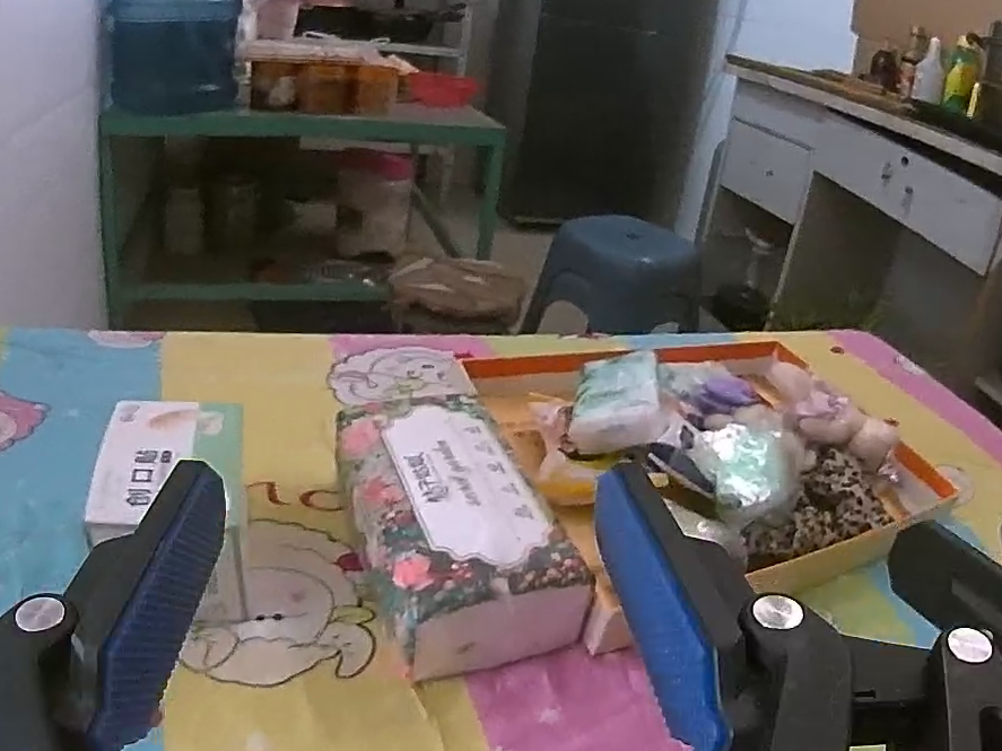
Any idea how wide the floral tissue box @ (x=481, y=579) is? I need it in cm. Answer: Approximately 8.4 cm.
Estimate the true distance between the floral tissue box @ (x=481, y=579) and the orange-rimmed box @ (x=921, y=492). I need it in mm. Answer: Just about 356 mm.
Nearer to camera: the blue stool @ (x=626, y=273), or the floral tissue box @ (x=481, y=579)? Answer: Closer: the floral tissue box
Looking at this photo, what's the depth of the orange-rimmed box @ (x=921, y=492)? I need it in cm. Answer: The orange-rimmed box @ (x=921, y=492) sits about 38.5 cm away.
